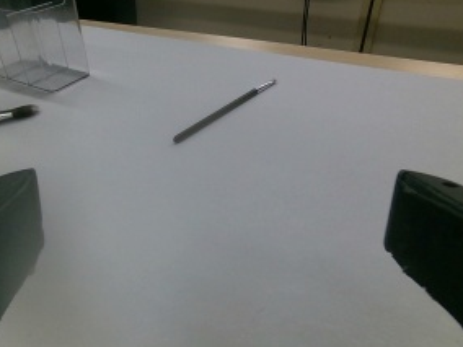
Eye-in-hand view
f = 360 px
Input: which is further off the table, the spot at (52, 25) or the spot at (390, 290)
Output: the spot at (52, 25)
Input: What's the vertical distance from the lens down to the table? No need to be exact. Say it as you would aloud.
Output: one hundred sixty-one millimetres
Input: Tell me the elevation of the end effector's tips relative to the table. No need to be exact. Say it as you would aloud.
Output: eighty-nine millimetres
